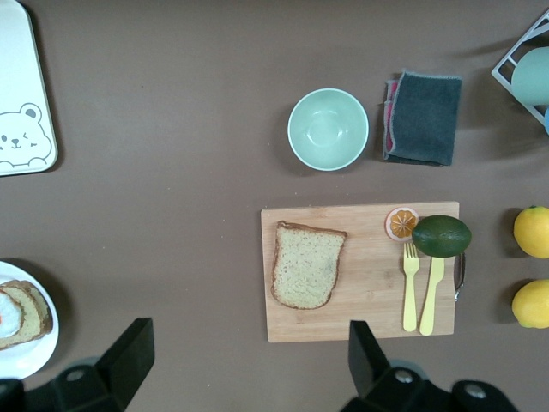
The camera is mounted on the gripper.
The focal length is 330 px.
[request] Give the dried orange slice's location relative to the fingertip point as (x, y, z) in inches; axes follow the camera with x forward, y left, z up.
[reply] (15.0, -8.6, 1.6)
